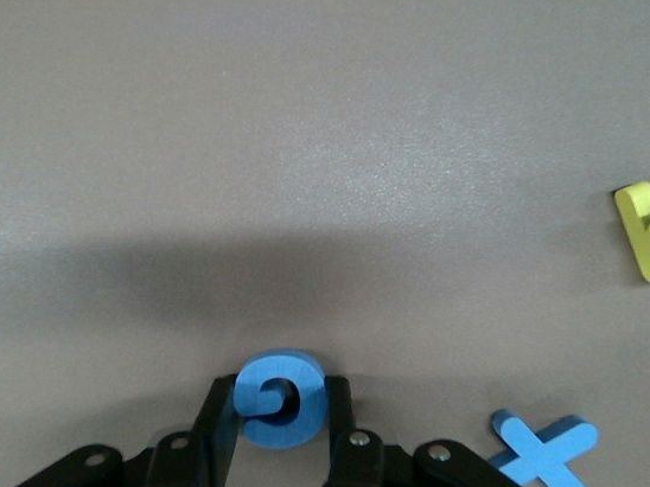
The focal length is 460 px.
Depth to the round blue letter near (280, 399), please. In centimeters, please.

14.6 centimeters, roughly.

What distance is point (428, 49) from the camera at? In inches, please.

Estimated at 6.0 inches.

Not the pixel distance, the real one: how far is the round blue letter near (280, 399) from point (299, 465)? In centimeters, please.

Roughly 2.9 centimeters in a straight line.

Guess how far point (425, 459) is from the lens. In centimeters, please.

Close to 10.9 centimeters.

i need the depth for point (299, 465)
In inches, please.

6.2 inches or so.

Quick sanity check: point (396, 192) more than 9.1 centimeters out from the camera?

yes

